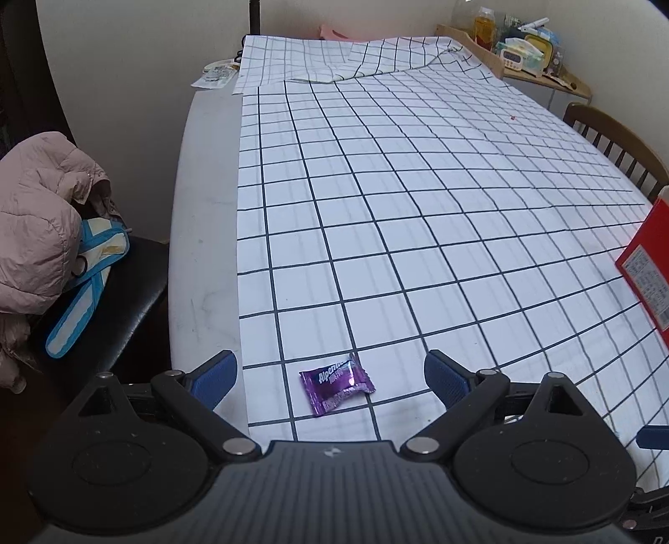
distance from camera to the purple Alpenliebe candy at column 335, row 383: 180 mm.
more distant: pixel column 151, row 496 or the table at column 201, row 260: The table at column 201, row 260.
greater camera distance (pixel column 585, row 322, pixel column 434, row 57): Pixel column 434, row 57.
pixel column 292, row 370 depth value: 192 mm.
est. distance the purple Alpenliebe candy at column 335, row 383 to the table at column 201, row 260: 151 mm.
